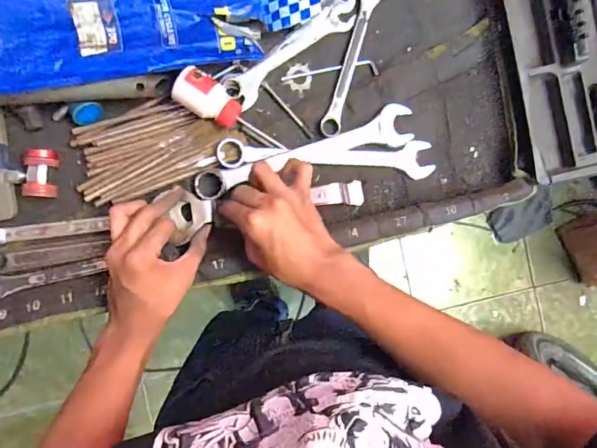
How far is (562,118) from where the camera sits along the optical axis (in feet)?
1.728

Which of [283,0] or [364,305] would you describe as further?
[283,0]

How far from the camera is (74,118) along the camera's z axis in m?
0.454

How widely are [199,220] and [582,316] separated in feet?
4.310

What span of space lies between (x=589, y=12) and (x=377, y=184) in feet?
1.139

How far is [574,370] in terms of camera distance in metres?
1.238

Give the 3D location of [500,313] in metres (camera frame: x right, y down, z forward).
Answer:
(0.609, 0.268, 1.309)

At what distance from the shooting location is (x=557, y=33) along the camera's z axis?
0.506 metres

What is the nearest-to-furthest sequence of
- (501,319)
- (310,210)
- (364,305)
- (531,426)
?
(531,426), (364,305), (310,210), (501,319)

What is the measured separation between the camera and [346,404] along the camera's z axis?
0.896 ft

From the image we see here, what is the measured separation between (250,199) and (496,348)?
0.248m

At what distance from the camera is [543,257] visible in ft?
4.270

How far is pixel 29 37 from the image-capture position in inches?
16.33

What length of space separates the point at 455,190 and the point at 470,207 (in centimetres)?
3.4

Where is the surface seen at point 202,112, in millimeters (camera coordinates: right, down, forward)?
(-98, -115, 449)

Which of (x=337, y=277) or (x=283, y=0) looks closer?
(x=337, y=277)

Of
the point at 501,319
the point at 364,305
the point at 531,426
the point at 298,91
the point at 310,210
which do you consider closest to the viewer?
the point at 531,426

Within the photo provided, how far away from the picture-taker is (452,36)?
20.20 inches

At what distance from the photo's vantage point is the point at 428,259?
1288mm

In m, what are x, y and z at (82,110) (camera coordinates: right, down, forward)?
(-0.223, -0.118, 0.454)

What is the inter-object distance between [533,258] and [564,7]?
96.8cm

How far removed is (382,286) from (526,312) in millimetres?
1117

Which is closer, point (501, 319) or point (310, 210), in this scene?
point (310, 210)
